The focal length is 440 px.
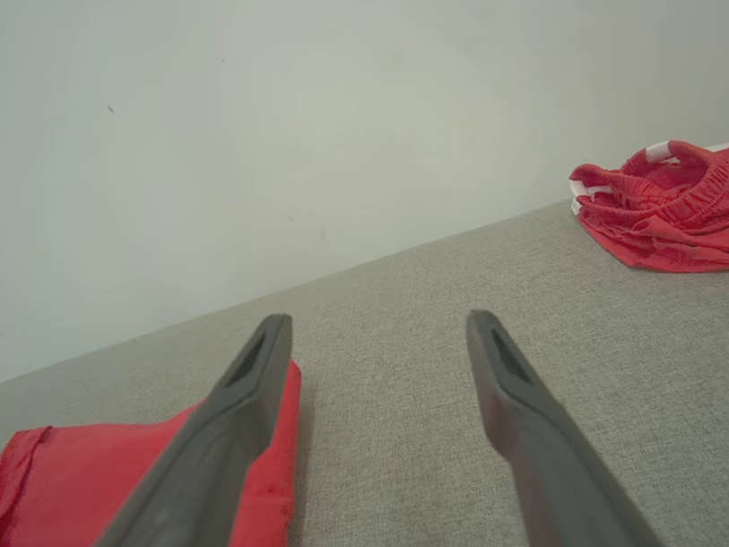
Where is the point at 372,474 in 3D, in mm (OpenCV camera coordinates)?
(4, 100, 211)

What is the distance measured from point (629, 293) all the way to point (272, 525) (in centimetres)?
24.0

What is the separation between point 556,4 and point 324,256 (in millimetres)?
422

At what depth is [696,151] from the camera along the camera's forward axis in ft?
0.979

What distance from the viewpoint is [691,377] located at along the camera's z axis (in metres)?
0.197

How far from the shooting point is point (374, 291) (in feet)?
1.268

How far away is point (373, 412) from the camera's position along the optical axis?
249 mm

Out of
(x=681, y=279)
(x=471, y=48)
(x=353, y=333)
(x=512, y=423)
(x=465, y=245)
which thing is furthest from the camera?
(x=471, y=48)

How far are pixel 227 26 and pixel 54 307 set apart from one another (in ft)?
1.644

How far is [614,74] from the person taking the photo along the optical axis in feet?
1.759

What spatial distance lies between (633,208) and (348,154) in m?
0.374

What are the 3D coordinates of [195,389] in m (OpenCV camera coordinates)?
(-0.124, 0.086, 0.327)

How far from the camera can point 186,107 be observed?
591 mm

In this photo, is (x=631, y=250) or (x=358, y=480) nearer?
(x=358, y=480)

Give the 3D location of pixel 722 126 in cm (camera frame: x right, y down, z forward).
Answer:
(45.8, -18.9, 54.5)

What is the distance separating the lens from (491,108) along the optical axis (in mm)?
563

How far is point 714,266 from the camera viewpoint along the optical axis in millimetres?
253

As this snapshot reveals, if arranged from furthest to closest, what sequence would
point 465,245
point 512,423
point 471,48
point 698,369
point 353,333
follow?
point 471,48
point 465,245
point 353,333
point 698,369
point 512,423

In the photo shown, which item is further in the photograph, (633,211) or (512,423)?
(633,211)

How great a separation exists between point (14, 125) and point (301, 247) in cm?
40.0

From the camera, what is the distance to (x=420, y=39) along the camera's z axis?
0.541 metres

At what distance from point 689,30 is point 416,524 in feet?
2.062

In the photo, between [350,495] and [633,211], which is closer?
[350,495]
